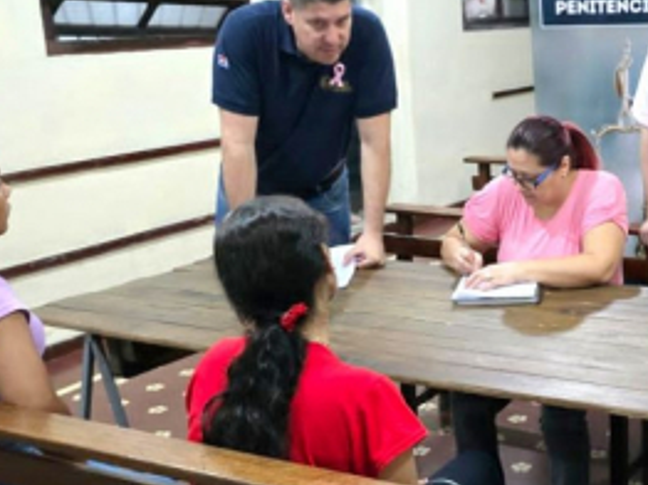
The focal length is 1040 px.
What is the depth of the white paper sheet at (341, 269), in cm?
263.9
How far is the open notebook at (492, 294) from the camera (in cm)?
235.9
